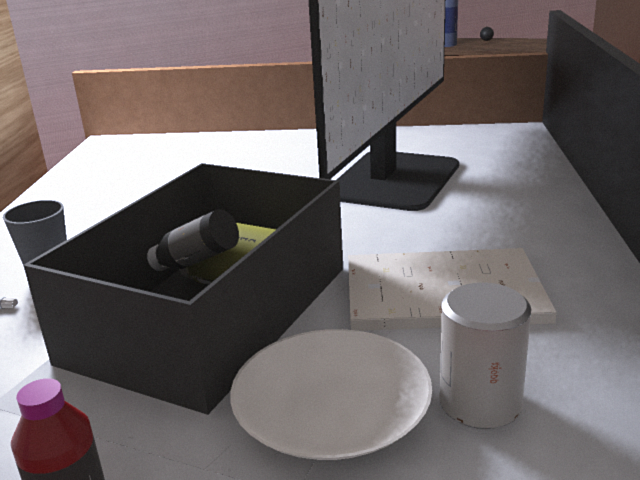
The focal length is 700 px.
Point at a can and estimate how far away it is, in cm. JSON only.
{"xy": [484, 354], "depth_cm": 57.4}
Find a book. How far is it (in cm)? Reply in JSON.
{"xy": [426, 281], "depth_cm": 82.0}
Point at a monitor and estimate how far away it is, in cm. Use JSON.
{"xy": [373, 93], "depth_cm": 99.3}
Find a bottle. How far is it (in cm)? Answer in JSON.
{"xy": [53, 436], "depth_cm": 49.1}
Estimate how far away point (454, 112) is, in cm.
138.3
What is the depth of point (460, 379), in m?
0.597
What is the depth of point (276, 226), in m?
0.902
